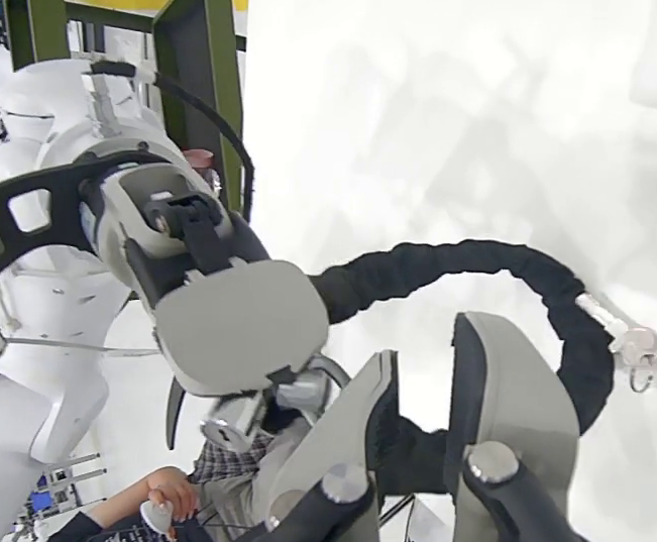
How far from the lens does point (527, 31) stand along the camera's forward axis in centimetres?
33.8

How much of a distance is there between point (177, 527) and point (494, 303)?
2.926ft

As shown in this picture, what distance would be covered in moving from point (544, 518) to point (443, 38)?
409mm

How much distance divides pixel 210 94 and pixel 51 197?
1.018 m

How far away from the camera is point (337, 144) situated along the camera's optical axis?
0.540m

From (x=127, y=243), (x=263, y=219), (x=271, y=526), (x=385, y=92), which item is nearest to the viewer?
(x=271, y=526)

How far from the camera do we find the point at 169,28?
52.89 inches

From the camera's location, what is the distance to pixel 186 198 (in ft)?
0.680

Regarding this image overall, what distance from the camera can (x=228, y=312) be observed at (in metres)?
0.183

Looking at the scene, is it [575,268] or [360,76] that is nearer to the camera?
[575,268]

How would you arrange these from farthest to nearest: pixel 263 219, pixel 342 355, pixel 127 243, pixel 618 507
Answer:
pixel 263 219 → pixel 342 355 → pixel 618 507 → pixel 127 243

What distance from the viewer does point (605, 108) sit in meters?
0.293

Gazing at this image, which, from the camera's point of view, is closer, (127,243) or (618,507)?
(127,243)

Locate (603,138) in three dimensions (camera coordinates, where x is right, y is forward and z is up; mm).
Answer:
(173, 295, 88)

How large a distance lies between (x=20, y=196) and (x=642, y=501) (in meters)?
0.400

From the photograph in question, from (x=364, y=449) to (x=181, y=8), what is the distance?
1.344m

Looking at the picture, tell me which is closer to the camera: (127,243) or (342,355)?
(127,243)

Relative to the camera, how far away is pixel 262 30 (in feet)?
2.090

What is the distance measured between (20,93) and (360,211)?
291 millimetres

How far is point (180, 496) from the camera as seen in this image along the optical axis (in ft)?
3.243

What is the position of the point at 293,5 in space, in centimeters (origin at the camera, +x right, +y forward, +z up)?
(-3.7, 57.8, 28.4)

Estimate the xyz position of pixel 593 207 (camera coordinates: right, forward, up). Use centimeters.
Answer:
(17.3, 30.3, 4.6)

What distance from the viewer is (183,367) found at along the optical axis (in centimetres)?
17.3
